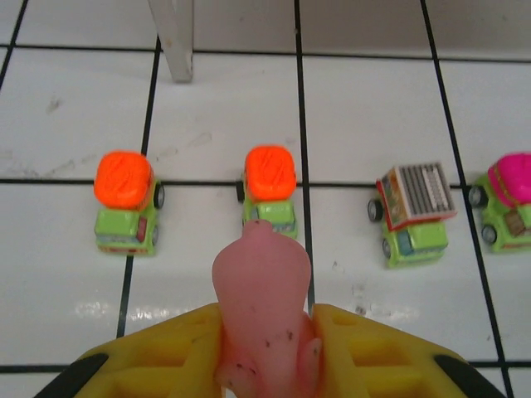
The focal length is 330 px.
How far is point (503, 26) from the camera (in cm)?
25.0
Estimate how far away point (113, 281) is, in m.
0.177
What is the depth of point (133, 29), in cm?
23.4
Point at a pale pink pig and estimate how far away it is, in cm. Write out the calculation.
Pixel: (260, 307)
Edge pixels: (221, 312), (303, 307)
Apparent size = sqrt((303 - 221)**2 + (312 - 307)**2) = 82 px
Actual size ~ 2.1 cm
Depth = focal length * actual size / apparent size = 330 * 2.1 / 82 = 8.5 cm
